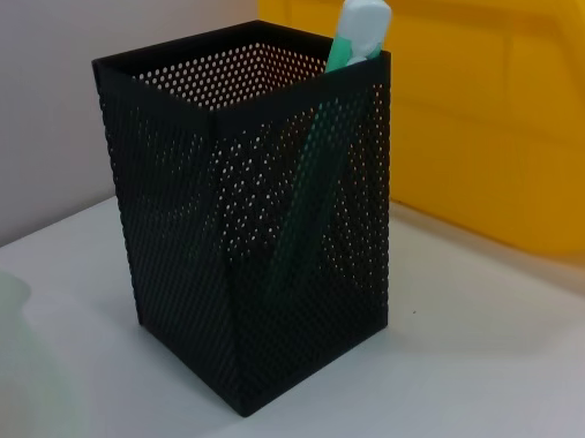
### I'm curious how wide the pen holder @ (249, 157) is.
About 9.6 cm, judging by the image.

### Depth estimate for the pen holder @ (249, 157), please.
It's 20.1 cm away.

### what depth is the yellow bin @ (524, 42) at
Roughly 26.8 cm from the viewpoint.

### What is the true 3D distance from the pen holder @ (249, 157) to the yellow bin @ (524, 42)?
Approximately 12.9 cm.

